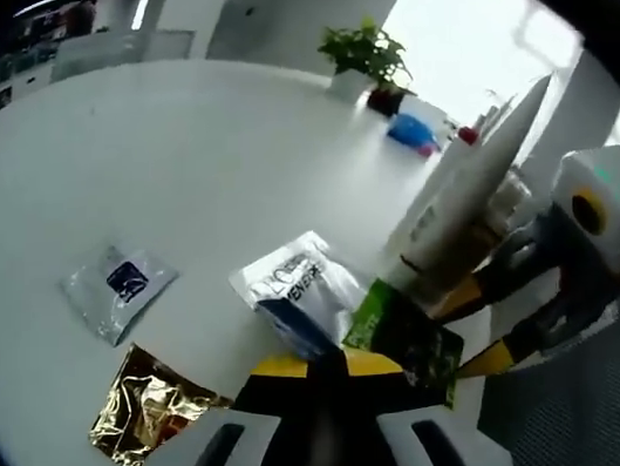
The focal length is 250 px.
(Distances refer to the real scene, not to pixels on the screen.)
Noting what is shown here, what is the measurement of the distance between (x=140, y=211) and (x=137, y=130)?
0.163 m

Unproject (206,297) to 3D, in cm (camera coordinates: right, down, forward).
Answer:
(-5.9, 3.6, 13.0)

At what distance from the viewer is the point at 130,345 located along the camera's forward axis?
0.092m

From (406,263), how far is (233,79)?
673 mm

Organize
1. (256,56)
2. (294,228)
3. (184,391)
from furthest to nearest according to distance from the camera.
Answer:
(256,56) → (294,228) → (184,391)

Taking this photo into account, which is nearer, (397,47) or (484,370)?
(484,370)

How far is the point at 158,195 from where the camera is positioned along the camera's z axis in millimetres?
175

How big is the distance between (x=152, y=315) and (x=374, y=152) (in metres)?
0.424

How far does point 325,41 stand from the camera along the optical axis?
0.773 meters

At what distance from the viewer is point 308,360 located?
0.094 metres

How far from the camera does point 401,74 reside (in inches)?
32.00

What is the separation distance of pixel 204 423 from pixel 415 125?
680 mm

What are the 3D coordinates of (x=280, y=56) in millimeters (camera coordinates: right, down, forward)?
(-325, -1861, 2140)

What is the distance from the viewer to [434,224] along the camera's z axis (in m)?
0.139

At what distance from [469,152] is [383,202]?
15.4cm

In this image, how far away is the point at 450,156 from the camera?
15.9 centimetres

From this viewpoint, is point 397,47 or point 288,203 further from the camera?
point 397,47

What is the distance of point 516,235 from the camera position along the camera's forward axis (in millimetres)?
135

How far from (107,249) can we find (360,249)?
195mm

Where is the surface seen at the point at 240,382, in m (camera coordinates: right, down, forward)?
(-0.034, 0.072, 0.102)

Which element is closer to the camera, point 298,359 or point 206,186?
point 298,359

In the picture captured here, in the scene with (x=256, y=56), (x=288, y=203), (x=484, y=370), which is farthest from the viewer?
(x=256, y=56)

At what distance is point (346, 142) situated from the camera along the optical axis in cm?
40.9
